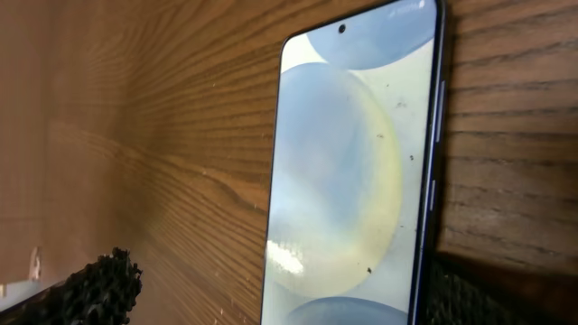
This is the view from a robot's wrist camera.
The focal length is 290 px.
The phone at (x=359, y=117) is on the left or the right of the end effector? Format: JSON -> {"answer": "right"}
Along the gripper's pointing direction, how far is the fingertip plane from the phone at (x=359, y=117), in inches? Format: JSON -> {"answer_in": 1.4}
